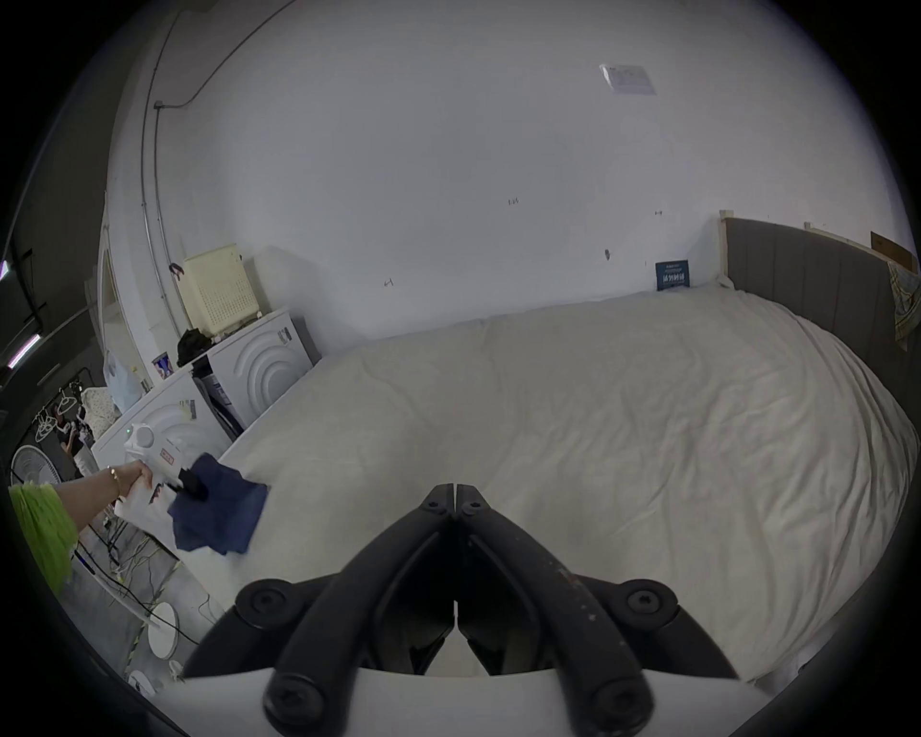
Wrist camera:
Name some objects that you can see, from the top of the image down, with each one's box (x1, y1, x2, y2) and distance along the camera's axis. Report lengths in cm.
1. dark blue box: [655, 260, 690, 291]; 91.5 cm
2. white washing machine: [207, 309, 312, 428]; 103.8 cm

